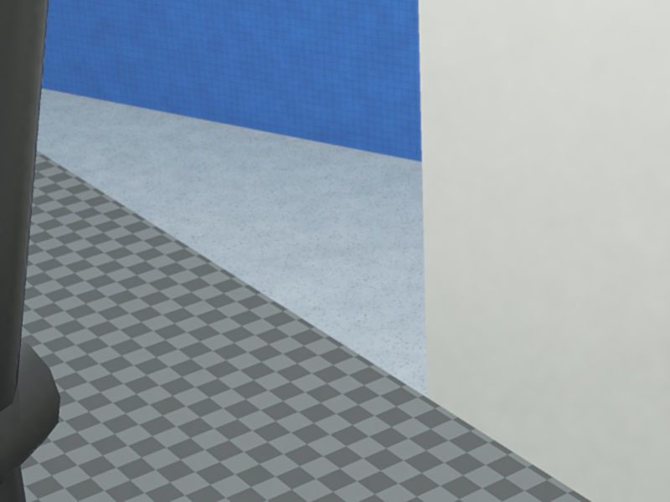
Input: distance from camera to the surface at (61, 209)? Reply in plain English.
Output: From the lens, the surface at (61, 209) is about 1.596 meters away.
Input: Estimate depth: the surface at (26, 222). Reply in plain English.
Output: The surface at (26, 222) appears at a camera distance of 0.785 meters.
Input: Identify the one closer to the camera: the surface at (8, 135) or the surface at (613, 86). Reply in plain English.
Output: In the comparison between the surface at (8, 135) and the surface at (613, 86), the closer to the camera is the surface at (8, 135).
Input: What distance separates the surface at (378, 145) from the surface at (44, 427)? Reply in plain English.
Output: The distance from the surface at (378, 145) to the surface at (44, 427) is 3.099 meters.
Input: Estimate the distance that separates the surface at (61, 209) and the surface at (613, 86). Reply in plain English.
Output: The direct distance between the surface at (61, 209) and the surface at (613, 86) works out to 0.573 meters.
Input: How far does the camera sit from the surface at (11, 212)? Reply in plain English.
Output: From where the picture was taken, the surface at (11, 212) is about 0.768 meters away.
